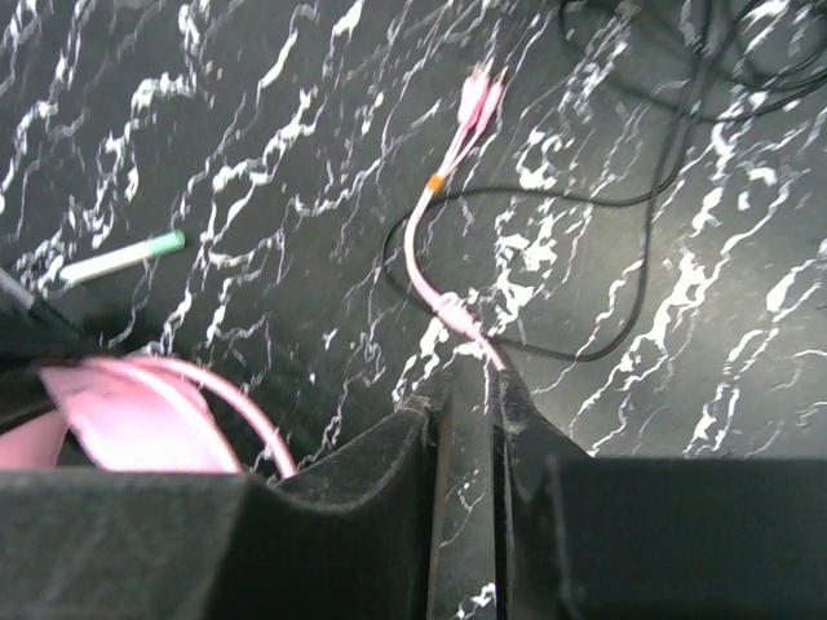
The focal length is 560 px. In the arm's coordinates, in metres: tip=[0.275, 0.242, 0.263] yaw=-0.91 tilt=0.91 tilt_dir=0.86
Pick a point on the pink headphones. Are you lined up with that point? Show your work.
Pink headphones: at (132, 410)
Going straight down, the gripper lands at: (572, 345)
Error right in the image ≈ -0.152 m
Error up in the image ≈ -0.018 m
Image right, in the arm's axes = (cos(yaw), sin(yaw)) = (cos(-0.91), sin(-0.91)) = (0.614, -0.790)
Image up, in the arm's axes = (-sin(yaw), cos(yaw)) = (0.790, 0.614)
Move = error right * image right + error up * image up = -0.152 * (0.614, -0.790) + (-0.018) * (0.790, 0.614) = (-0.108, 0.109) m
Goal = tip + move = (0.275, 0.242) + (-0.108, 0.109) = (0.167, 0.351) m
Length of the move = sqrt((-0.108)^2 + 0.109^2) = 0.153 m
Lined up (within 0.02 m)? 0.153 >= 0.02, so no
